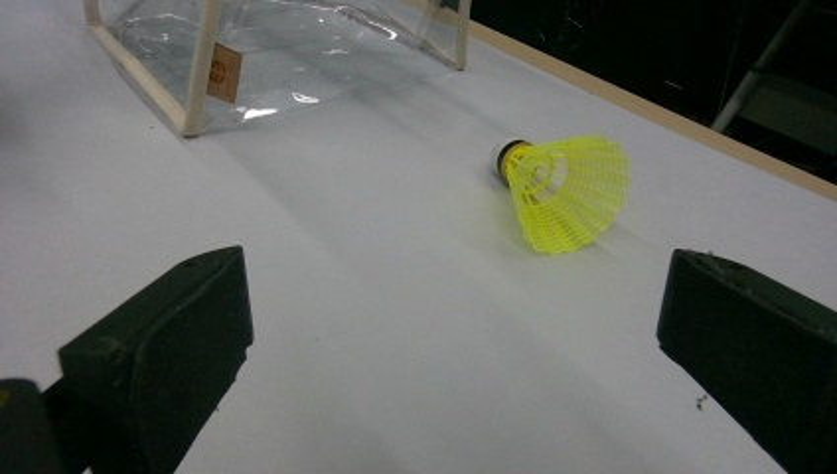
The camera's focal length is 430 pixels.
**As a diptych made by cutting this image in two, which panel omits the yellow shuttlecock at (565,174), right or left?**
left

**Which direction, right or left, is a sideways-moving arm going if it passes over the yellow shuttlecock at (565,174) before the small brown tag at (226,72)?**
left

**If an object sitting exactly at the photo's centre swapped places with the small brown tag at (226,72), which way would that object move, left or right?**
left

